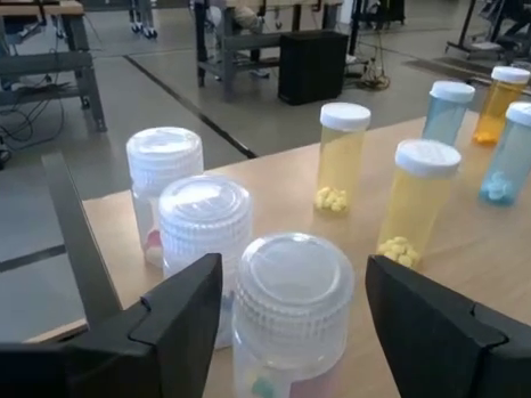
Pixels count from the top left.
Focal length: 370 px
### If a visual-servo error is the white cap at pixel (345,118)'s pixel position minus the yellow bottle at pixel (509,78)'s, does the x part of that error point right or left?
left

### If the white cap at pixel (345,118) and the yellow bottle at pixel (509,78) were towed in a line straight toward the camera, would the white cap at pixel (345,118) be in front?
yes

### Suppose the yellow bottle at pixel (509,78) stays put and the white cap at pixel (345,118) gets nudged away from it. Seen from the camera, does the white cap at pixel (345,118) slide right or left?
left

